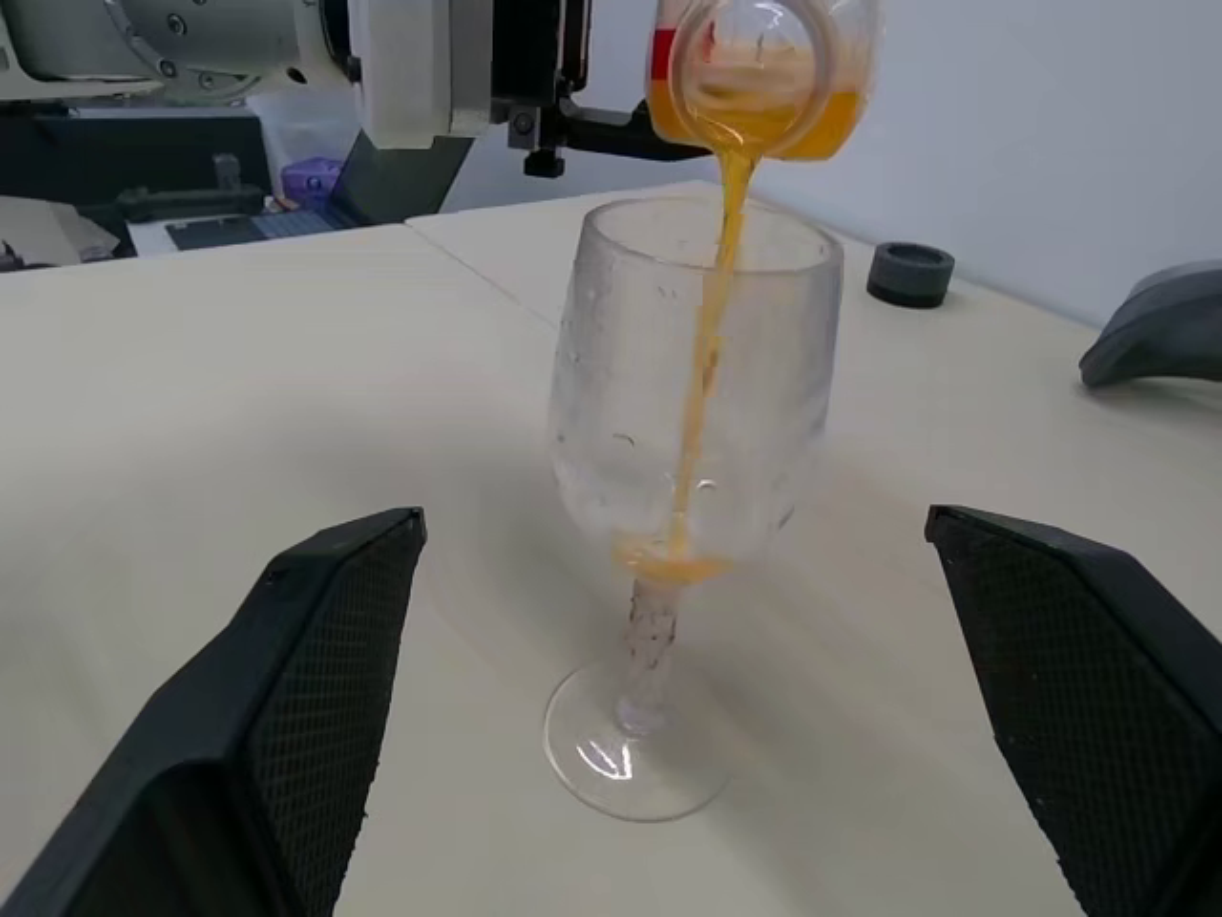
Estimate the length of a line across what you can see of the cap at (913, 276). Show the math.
True size ≈ 6.0 cm
Edge pixels: (874, 266), (948, 285)
Size in the image = sqrt((948 - 874)^2 + (285 - 266)^2) = 76 px
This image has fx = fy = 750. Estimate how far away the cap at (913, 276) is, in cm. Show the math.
Depth = focal length * true size / size in the image = 750 * 6.0 / 76 = 59.2 cm
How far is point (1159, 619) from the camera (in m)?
0.067
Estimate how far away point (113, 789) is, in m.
0.054
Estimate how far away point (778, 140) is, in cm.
18.9
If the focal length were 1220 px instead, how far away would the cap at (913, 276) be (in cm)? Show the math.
Depth = focal length * true size / size in the image = 1220 * 6.0 / 76 = 96.3 cm
